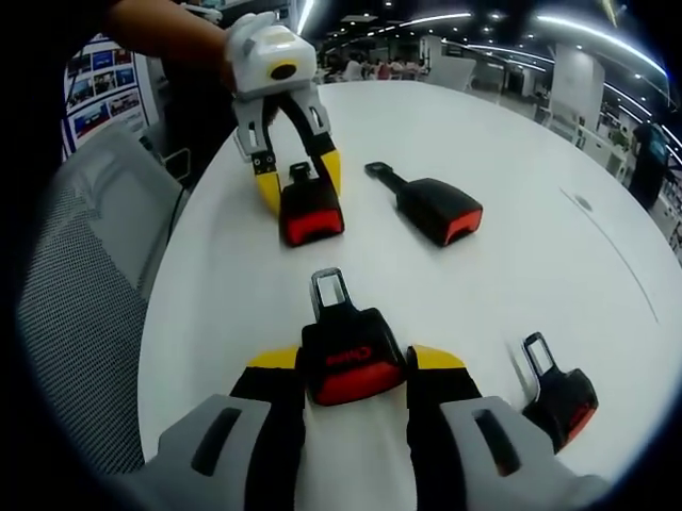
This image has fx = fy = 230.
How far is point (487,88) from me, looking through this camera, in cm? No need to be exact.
309 centimetres
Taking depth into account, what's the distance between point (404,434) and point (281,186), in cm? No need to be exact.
27 centimetres
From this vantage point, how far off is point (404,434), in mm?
83 millimetres
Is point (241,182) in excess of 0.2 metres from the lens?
yes
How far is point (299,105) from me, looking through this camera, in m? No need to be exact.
0.19 metres
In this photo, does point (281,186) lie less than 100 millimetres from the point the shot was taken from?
no
